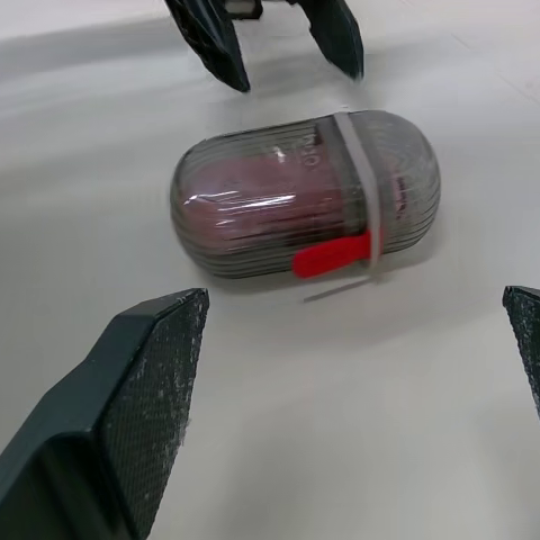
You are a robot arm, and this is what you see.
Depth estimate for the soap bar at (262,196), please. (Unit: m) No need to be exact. 0.17 m from the camera.
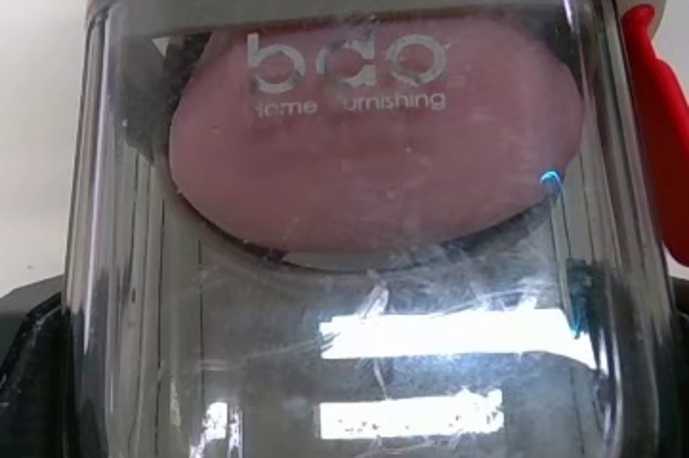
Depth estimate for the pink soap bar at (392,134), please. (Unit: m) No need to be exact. 0.08 m from the camera.
